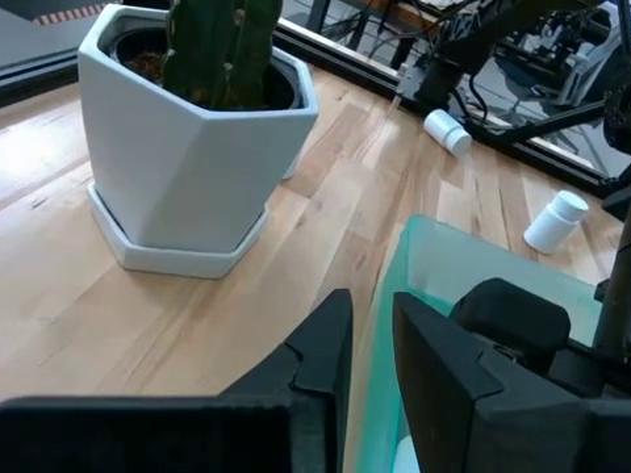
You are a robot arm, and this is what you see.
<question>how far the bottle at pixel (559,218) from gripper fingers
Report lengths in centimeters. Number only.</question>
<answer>43.9</answer>
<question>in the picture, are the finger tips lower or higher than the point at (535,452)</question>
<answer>higher</answer>
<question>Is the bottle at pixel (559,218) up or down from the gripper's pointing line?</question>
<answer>down</answer>
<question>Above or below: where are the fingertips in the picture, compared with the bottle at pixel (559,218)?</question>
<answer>below</answer>
